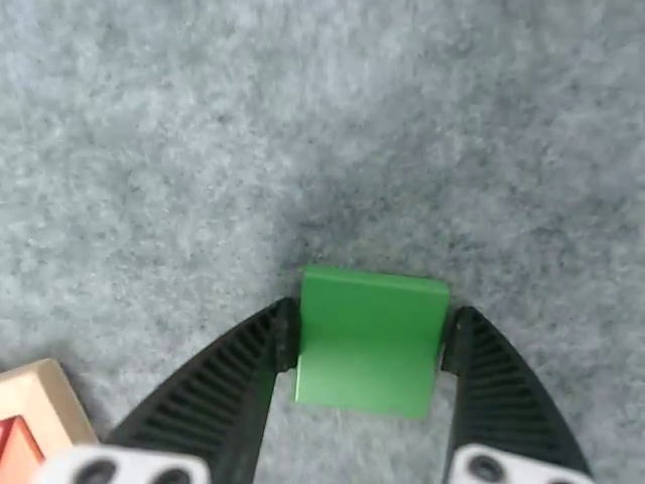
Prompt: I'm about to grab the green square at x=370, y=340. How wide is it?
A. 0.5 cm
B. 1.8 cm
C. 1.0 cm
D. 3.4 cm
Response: D. 3.4 cm

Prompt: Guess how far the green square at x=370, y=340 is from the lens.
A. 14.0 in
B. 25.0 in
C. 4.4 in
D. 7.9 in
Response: C. 4.4 in

